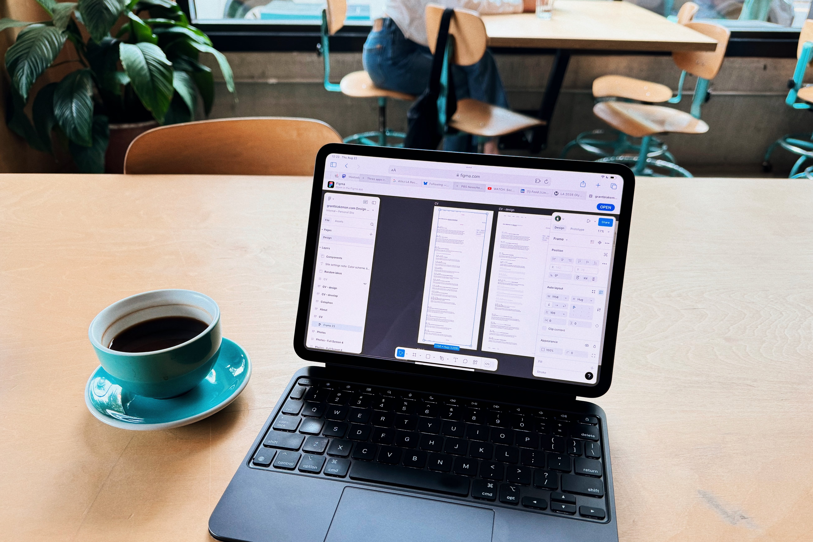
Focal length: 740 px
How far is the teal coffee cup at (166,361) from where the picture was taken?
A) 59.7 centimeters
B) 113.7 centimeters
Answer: A
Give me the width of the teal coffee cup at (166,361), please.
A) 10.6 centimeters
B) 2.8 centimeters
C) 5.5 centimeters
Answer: A
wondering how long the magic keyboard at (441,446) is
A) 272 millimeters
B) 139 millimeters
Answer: A
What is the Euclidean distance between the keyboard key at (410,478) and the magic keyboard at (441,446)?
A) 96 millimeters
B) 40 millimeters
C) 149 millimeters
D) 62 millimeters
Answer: B
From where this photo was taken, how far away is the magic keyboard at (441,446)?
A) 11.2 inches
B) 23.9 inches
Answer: B
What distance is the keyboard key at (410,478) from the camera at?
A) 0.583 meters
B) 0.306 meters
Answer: A
